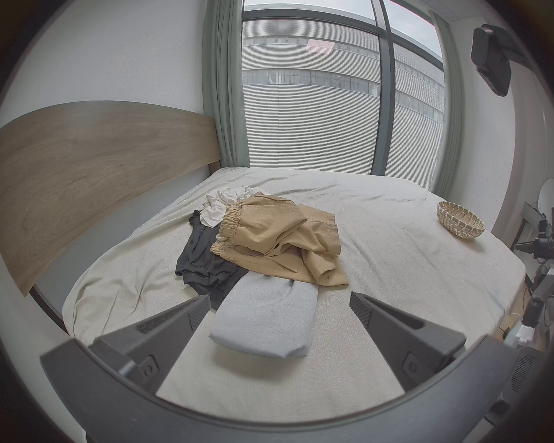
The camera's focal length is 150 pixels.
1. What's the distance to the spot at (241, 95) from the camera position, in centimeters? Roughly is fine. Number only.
101
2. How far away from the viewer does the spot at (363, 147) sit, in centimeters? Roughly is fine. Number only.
133
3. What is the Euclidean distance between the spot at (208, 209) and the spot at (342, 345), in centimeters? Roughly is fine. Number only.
47
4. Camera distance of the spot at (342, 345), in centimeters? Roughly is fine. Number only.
18
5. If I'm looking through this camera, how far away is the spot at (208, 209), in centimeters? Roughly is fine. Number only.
44
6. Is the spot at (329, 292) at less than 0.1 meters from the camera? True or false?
False
